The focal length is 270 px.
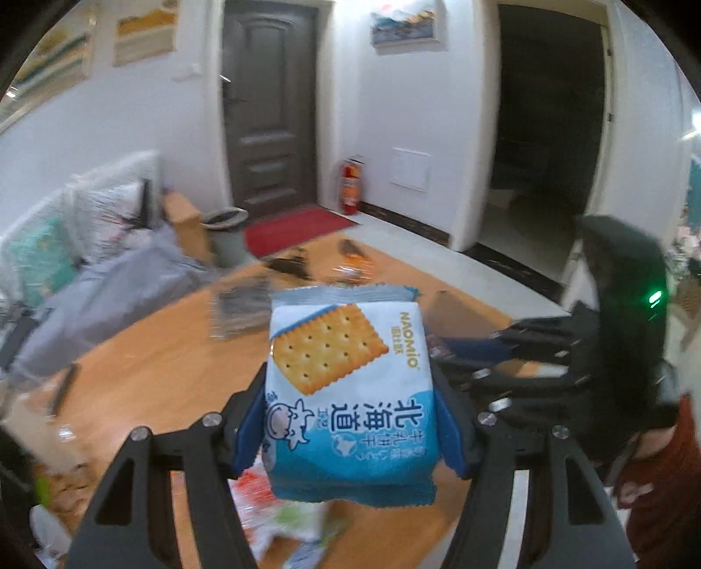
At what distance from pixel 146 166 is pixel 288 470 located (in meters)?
1.67

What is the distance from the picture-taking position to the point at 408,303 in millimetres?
116

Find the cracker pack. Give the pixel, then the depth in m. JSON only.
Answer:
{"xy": [348, 394], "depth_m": 0.095}

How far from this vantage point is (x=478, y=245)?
6.300 ft

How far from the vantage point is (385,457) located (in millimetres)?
83

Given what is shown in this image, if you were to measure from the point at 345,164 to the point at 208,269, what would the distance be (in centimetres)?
159.1

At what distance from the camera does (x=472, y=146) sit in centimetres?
138.2

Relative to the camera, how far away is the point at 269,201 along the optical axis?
2.14m

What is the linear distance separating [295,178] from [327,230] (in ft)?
2.11

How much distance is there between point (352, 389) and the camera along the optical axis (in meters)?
0.10

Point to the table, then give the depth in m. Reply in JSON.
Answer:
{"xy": [145, 381], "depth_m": 0.384}

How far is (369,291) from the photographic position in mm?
119

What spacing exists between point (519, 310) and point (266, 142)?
217.3 cm

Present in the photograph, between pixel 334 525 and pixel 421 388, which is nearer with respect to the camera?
pixel 421 388

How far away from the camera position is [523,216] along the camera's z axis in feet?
8.12

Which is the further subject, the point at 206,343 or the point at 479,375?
the point at 206,343

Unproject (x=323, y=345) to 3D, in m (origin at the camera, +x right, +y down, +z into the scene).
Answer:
(-0.010, 0.019, 0.105)

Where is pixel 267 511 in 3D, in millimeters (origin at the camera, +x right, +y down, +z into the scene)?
(-94, 244, 222)

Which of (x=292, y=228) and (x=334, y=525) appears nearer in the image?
(x=334, y=525)
